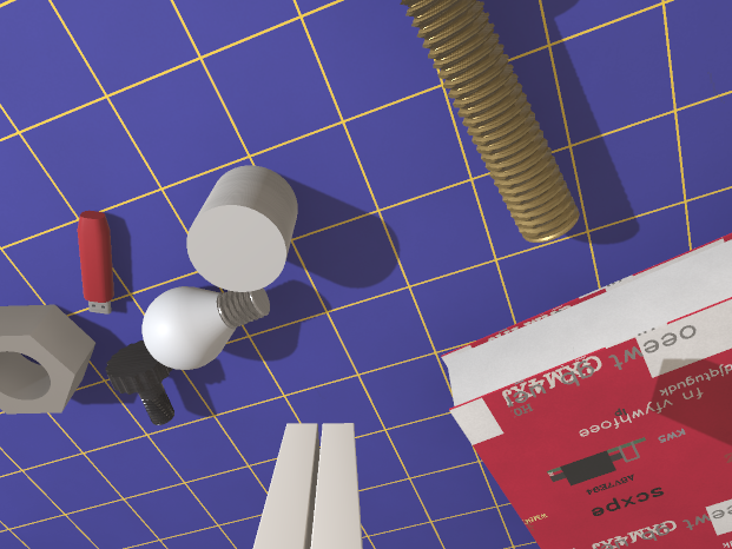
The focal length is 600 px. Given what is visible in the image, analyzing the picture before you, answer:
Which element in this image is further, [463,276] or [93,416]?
[93,416]

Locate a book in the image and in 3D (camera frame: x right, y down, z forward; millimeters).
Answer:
(622, 412), at (95, 51, 221)

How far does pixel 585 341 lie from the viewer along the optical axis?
0.216 m

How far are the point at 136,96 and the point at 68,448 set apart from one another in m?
0.174

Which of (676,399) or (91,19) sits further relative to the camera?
(676,399)

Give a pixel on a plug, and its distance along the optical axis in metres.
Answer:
(96,260), 0.218 metres

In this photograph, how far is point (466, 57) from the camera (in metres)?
0.162

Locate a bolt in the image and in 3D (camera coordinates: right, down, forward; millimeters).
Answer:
[494,111], at (36, -46, 168)

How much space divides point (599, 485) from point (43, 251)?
23.6 centimetres

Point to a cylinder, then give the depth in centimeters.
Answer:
(244,230), 18.3 centimeters

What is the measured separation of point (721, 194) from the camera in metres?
0.210

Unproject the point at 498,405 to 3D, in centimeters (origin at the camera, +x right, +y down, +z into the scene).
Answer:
(4.9, 4.8, 21.9)

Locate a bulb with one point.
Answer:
(197,323)

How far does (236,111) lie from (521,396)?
14.1 centimetres

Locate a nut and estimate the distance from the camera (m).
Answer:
(46, 345), 0.224 m

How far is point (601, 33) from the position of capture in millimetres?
183

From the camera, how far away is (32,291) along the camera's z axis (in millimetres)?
234

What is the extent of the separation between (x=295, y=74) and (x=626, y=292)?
0.471 ft

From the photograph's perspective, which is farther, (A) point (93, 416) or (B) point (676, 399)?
(A) point (93, 416)

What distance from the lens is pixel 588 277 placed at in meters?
0.228

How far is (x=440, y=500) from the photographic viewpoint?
295mm

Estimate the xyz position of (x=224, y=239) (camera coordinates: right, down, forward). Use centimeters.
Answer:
(-4.4, -1.1, 18.4)

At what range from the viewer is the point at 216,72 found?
0.191m
